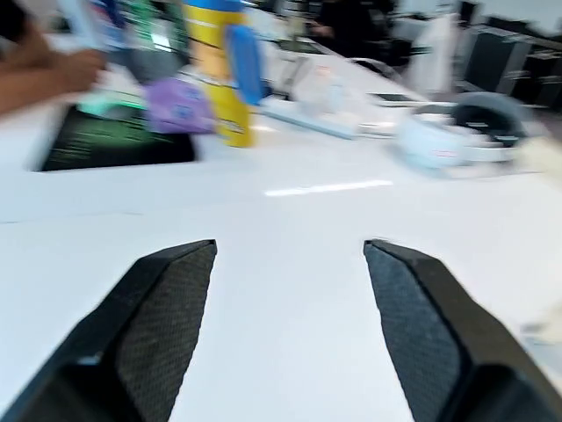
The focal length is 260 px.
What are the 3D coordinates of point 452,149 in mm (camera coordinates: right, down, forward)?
(285, -138, 459)

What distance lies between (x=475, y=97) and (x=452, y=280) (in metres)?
0.680

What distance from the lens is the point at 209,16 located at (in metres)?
0.369

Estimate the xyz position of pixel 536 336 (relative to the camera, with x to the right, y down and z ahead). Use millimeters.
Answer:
(246, 104, 259)

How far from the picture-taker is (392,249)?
0.276ft

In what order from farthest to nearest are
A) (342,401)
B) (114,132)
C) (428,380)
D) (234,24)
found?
(114,132) > (234,24) > (342,401) > (428,380)

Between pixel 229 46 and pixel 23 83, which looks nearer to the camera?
pixel 229 46

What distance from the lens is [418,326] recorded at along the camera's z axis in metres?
0.064

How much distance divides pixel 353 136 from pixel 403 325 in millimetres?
560

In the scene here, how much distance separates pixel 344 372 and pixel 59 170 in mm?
479

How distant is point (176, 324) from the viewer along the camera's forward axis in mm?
71

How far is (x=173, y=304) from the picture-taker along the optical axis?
2.75 inches

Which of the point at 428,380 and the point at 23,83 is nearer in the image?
the point at 428,380

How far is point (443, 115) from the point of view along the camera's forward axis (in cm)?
58.1

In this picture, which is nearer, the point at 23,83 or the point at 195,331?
the point at 195,331

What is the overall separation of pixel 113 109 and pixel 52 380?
63.4cm

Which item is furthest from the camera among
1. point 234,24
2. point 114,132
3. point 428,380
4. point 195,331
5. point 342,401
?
point 114,132

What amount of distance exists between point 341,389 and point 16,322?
0.916 ft

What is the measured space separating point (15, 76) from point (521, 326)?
0.907 metres

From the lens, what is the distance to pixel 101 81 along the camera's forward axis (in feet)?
1.993

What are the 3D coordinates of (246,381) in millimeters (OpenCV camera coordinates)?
(-32, 119, 210)

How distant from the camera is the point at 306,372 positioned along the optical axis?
218 mm

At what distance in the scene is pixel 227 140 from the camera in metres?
0.503
